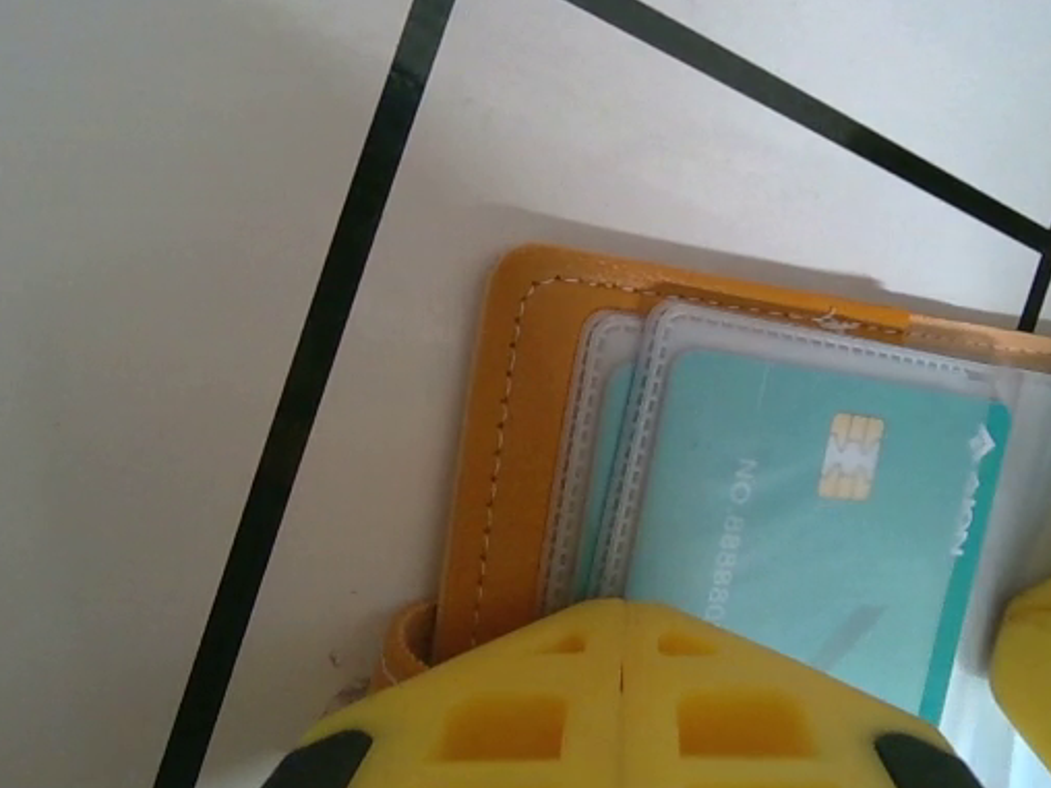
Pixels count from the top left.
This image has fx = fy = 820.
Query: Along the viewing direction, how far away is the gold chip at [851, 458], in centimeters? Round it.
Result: 10
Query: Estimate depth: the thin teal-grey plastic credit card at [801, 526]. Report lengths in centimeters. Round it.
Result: 10
